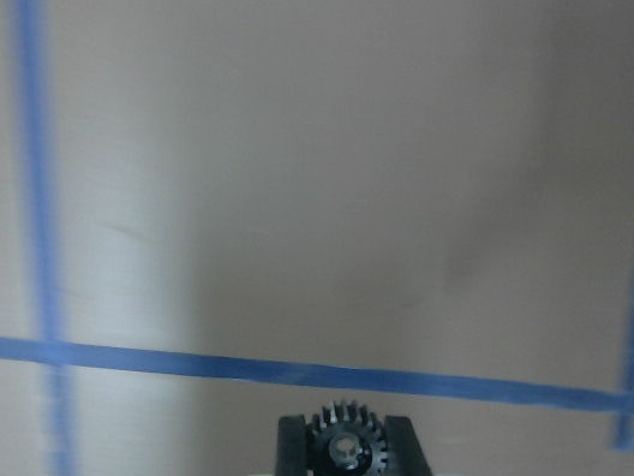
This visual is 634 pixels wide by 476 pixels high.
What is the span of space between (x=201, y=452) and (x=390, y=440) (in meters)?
0.133

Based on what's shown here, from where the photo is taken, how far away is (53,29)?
0.214 m

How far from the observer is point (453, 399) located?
235 mm

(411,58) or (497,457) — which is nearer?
(411,58)

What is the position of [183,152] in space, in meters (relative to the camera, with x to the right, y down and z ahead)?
(-0.053, -0.034, 0.221)

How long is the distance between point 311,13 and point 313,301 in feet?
0.367

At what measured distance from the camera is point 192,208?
0.737 ft

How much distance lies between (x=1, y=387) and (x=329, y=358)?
0.476 ft

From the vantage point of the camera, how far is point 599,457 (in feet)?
0.782

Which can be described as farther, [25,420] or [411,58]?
[25,420]

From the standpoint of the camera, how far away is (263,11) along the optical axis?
8.32 inches

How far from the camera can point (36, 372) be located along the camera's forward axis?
0.238m

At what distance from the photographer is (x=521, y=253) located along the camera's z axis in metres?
0.225

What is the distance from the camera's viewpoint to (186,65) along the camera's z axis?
0.215 metres

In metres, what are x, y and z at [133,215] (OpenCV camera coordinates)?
(-0.075, -0.009, 0.226)

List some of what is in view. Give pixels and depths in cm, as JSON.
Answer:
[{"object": "bearing gear", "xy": [347, 454], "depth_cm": 13.8}]

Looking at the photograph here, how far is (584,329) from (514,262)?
0.134 feet
